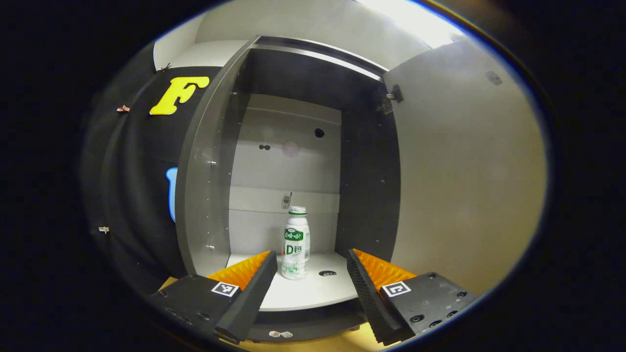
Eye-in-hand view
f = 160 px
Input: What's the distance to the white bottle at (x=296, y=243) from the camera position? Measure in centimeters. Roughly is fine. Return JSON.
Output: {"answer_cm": 31}
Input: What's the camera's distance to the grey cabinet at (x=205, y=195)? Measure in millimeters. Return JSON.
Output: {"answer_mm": 210}
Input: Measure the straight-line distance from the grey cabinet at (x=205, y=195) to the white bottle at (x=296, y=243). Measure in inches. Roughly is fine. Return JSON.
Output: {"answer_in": 8}
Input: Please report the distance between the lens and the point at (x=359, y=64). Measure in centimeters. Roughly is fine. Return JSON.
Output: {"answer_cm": 29}
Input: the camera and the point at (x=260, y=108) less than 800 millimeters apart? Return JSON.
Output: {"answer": true}
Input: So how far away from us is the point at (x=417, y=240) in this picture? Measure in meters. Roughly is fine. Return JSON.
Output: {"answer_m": 0.20}
